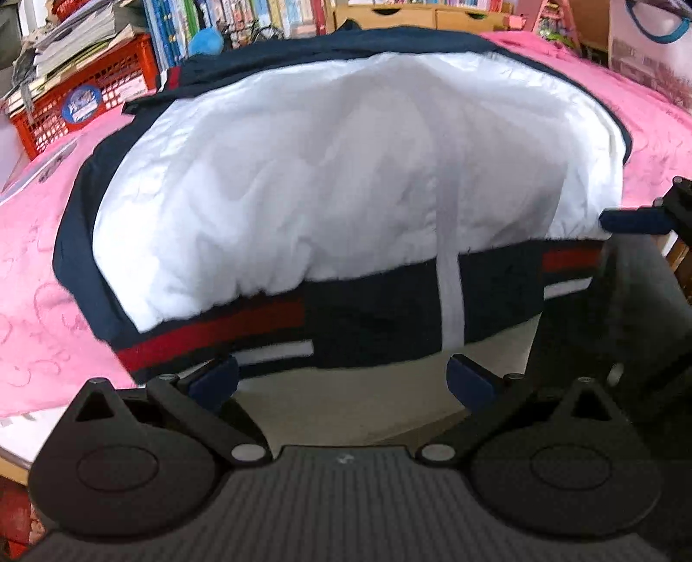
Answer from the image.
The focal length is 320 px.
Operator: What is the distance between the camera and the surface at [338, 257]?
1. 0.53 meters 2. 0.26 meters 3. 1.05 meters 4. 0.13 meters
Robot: 4.
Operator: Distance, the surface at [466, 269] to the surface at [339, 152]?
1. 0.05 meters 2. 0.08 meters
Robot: 2.
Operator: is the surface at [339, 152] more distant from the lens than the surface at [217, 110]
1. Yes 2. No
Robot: 2.
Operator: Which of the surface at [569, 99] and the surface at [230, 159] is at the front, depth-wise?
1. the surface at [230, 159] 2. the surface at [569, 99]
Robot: 1.
